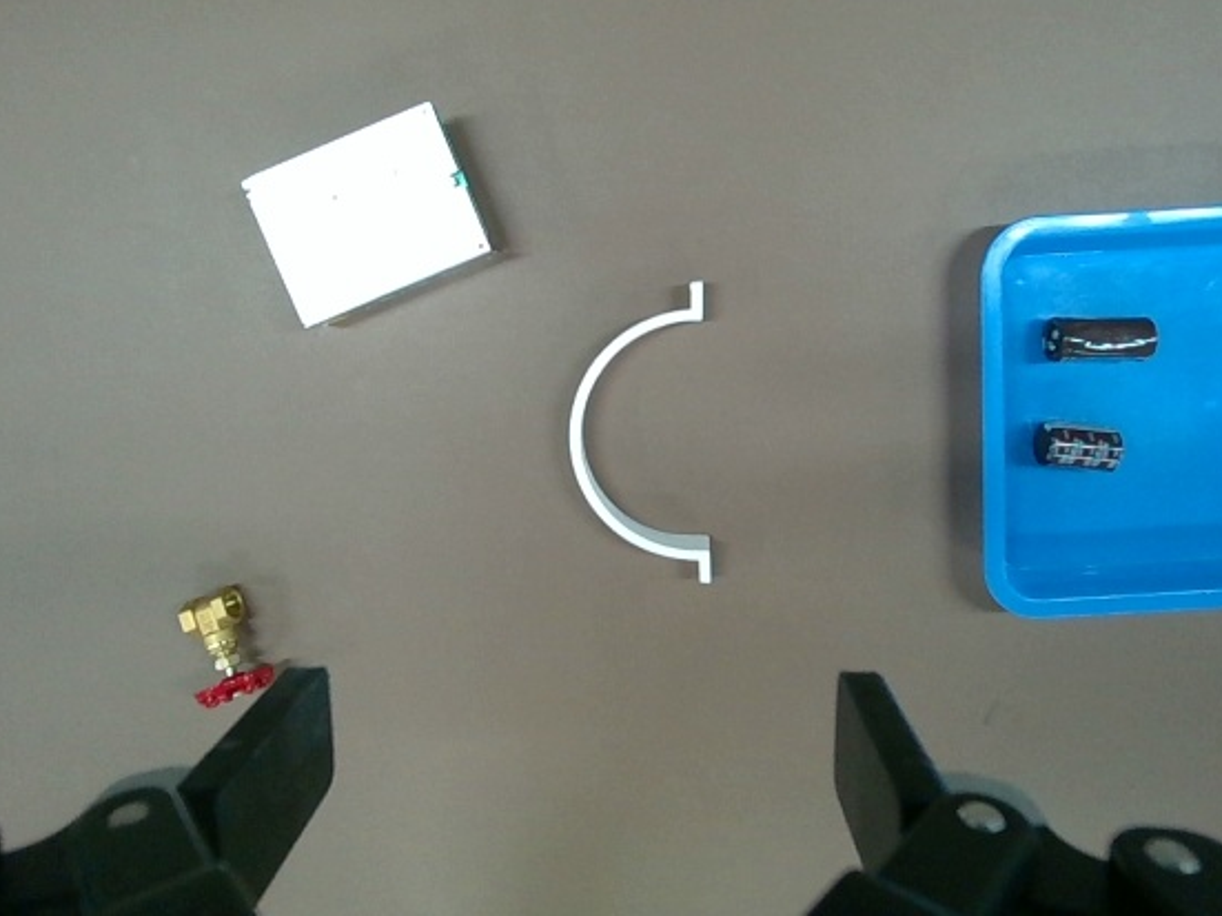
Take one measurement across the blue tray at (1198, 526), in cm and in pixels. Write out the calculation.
True size ≈ 25.8 cm
Opposite edges: (1159, 211), (1163, 608)
Apparent size = √((1163 - 1159)² + (608 - 211)²) = 397 px
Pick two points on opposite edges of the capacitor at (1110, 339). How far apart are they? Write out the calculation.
True size ≈ 6.9 cm
Opposite edges: (1043, 339), (1156, 339)
Apparent size = 1156 - 1043 = 113 px
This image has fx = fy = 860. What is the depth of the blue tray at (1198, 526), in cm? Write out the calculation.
Distance = focal length · true size / apparent size = 860 · 25.8 / 397 = 55.9 cm
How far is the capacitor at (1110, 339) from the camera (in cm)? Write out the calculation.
Distance = focal length · true size / apparent size = 860 · 6.9 / 113 = 52.5 cm
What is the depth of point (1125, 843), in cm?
9.9
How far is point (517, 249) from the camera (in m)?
0.574
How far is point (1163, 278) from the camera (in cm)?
57.0
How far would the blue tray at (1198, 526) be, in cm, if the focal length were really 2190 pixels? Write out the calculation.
Distance = focal length · true size / apparent size = 2190 · 25.8 / 397 = 142.3 cm
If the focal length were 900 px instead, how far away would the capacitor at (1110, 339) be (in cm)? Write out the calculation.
Distance = focal length · true size / apparent size = 900 · 6.9 / 113 = 55.0 cm
